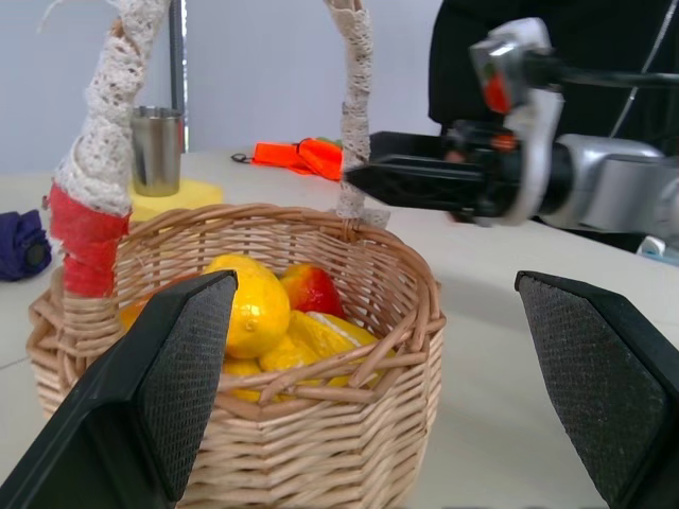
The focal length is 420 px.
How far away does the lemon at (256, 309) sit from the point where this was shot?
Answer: 9.1 in
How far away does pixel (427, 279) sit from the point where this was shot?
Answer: 8.3 in
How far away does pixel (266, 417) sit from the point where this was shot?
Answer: 5.6 in
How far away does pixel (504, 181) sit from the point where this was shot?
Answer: 9.0 in
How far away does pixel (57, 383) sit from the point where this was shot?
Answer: 6.2 in
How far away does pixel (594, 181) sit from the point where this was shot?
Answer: 9.3 in
